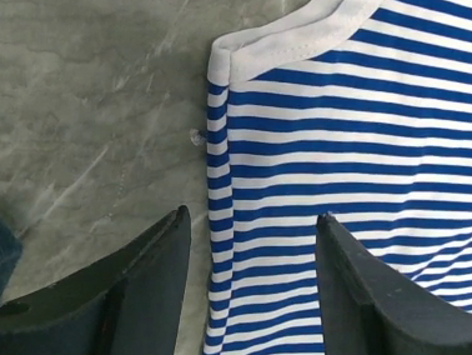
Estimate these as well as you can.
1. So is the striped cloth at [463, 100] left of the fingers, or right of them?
right
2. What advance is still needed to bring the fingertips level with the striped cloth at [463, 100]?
0.098m
